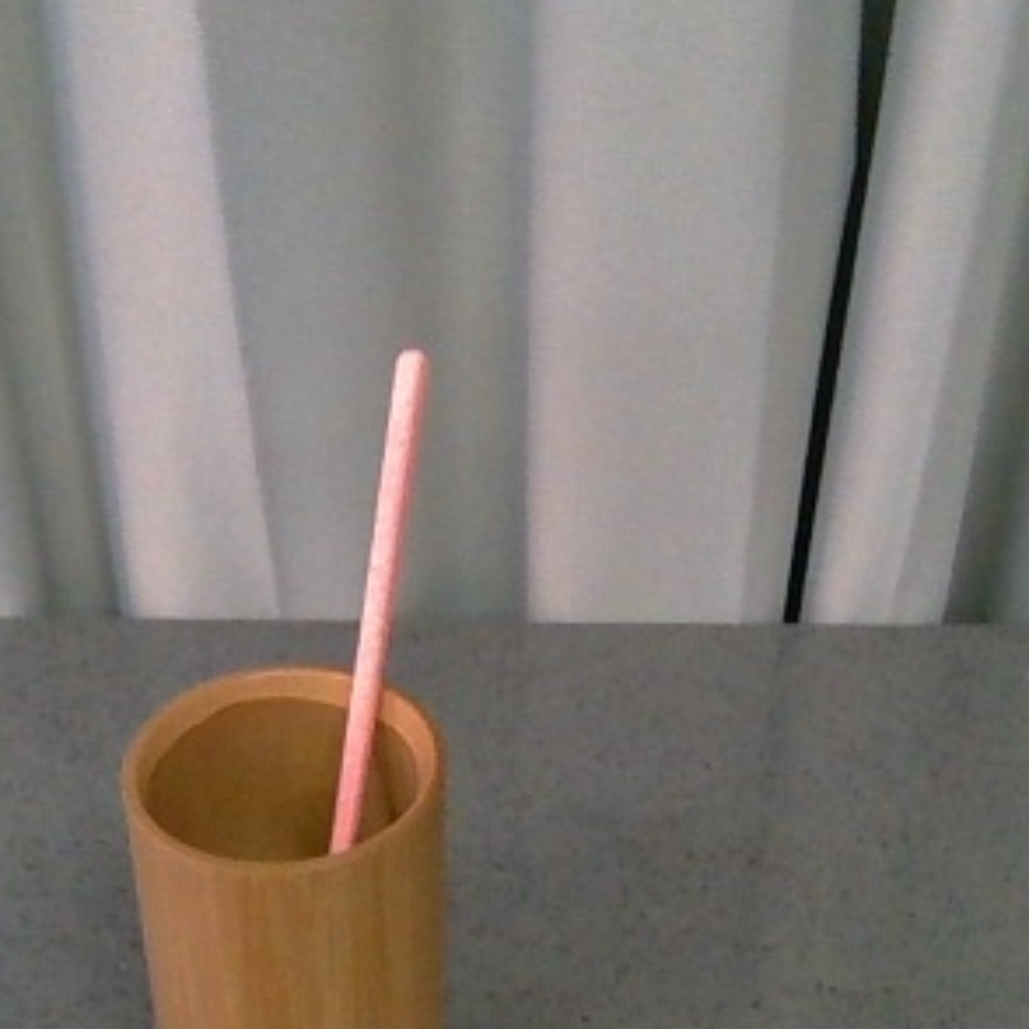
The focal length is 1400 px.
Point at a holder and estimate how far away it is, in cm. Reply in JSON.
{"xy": [288, 946], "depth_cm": 32.9}
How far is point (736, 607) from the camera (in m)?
0.649
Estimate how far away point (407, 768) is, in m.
0.364
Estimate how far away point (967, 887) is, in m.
0.498
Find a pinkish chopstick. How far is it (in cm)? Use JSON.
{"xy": [379, 593], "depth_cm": 36.7}
